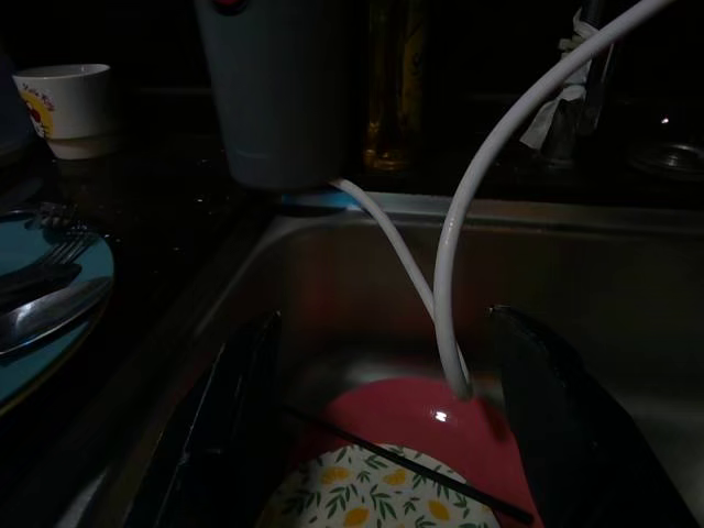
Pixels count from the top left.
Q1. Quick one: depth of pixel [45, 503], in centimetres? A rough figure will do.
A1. 17 centimetres

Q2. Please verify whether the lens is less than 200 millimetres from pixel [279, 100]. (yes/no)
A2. no

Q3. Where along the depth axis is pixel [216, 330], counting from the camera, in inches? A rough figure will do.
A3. 12 inches

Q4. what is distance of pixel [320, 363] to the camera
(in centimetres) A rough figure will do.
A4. 45 centimetres

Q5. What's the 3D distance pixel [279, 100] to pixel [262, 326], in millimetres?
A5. 280 millimetres

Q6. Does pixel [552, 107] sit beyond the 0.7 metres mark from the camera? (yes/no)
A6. no

